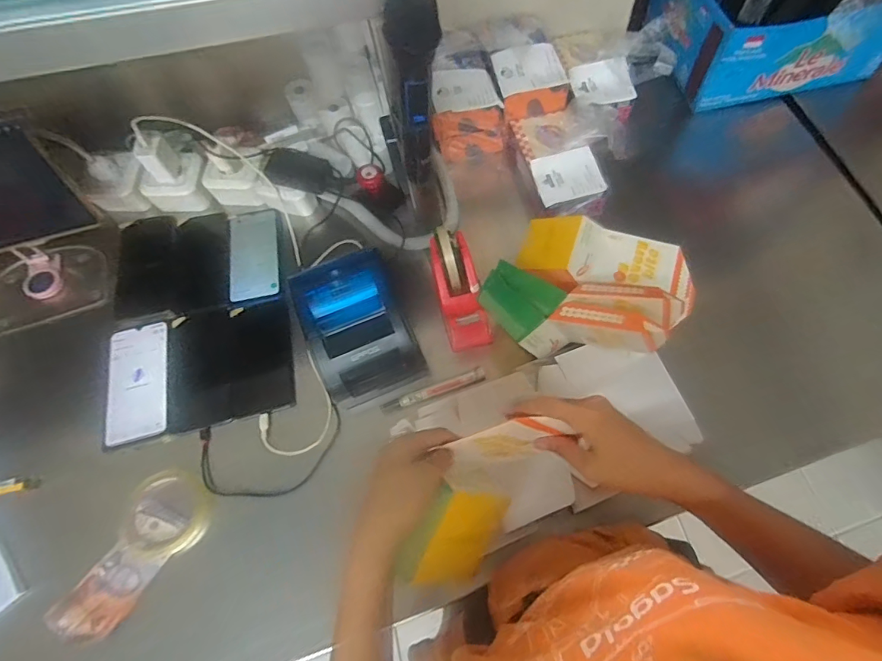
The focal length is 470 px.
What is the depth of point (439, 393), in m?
0.624
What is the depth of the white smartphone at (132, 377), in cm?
62.6
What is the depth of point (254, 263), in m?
0.705
